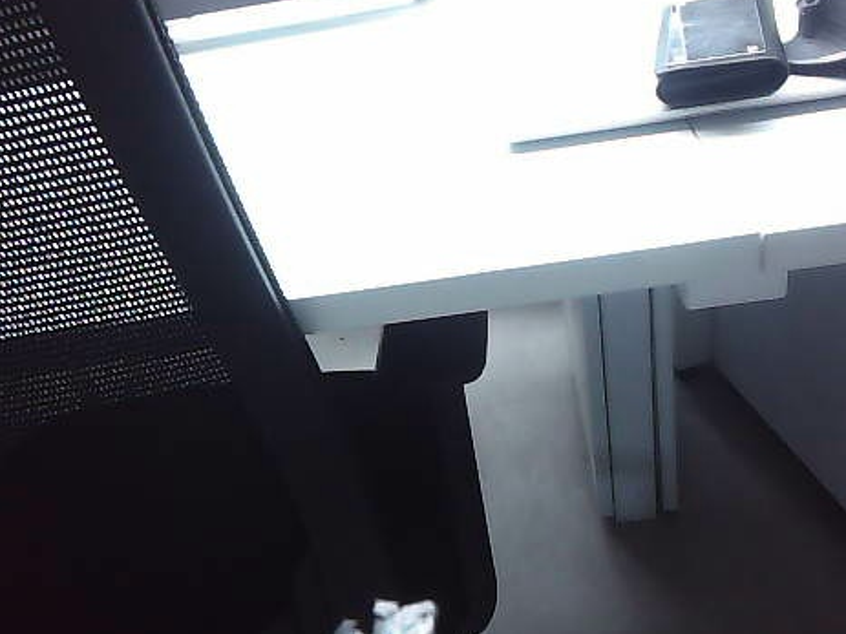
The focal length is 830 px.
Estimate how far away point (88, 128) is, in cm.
34.2
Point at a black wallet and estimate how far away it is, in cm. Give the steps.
Location: (719, 52)
Opposite edges: (657, 59), (780, 40)
Size in the image = √((780 − 657)² + (59 − 40)²) = 124 px
True size ≈ 8.6 cm
Distance = focal length × true size / size in the image = 830 × 8.6 / 124 = 57.6 cm
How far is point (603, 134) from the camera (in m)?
0.599
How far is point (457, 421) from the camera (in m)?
0.670
